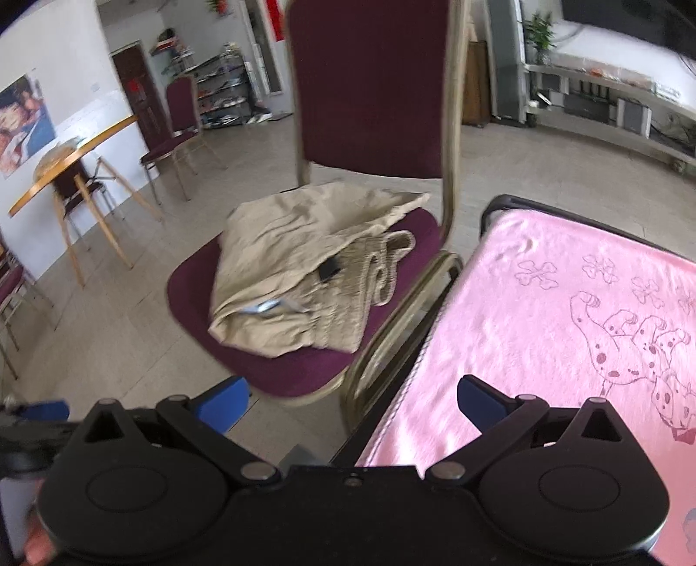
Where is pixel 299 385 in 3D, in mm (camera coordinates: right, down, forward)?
(-59, 91, 339)

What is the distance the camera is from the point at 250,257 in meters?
0.424

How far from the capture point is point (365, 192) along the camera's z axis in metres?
0.547

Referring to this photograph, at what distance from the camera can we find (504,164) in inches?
57.36

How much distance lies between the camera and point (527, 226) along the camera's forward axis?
1.553 feet

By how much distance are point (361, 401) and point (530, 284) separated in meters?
0.269

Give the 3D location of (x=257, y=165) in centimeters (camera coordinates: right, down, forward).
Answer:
(-70.9, -99.3, 215.1)

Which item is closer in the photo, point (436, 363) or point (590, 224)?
point (436, 363)

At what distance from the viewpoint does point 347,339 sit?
34.4cm

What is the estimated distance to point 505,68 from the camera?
1.533 m

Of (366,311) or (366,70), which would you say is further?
(366,70)

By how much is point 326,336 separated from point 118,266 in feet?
6.300

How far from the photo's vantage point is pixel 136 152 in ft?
8.006

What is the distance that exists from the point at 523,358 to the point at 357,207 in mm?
345

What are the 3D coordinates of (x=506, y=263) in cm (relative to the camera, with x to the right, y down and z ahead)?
(21.7, -5.4, 42.7)

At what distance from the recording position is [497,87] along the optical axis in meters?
1.676

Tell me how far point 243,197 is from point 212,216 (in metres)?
0.220

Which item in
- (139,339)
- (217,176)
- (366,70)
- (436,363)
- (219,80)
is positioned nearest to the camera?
(436,363)

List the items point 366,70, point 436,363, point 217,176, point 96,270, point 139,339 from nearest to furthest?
point 436,363
point 366,70
point 139,339
point 96,270
point 217,176

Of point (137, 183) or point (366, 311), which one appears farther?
point (137, 183)

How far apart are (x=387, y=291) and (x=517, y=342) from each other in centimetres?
16.4

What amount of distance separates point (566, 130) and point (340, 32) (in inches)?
81.81

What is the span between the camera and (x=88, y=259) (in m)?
1.837
